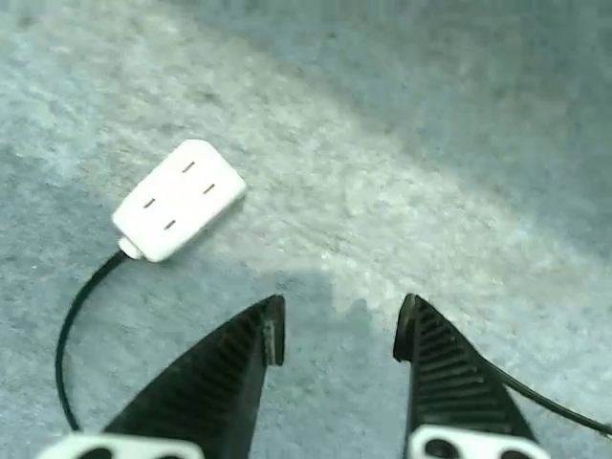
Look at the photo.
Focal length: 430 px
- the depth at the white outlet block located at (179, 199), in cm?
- 17.5 centimeters.
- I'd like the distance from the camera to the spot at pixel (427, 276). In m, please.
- 0.218 meters.
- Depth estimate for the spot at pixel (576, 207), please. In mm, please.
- 214 millimeters.
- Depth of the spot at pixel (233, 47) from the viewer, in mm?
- 177 millimeters.
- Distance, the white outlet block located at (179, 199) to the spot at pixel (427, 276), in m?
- 0.125 meters.
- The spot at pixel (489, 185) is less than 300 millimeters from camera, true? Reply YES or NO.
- YES.
